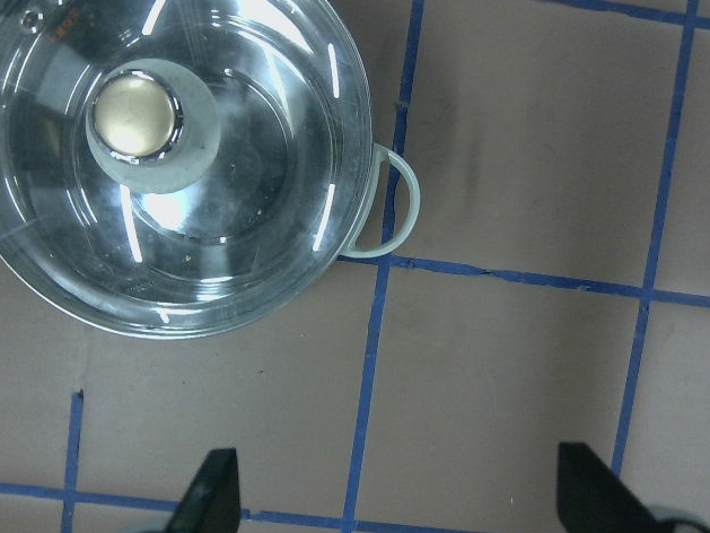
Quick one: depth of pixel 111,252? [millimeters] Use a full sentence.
Looking through the camera, pixel 111,252 is about 366 millimeters away.
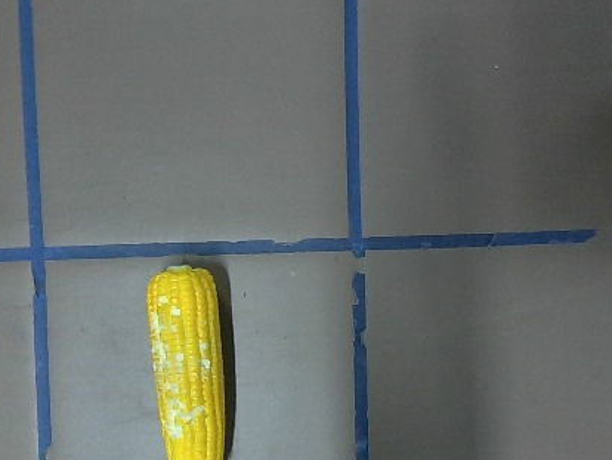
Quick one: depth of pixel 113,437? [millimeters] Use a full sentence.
Looking through the camera, pixel 113,437 is about 525 millimeters away.
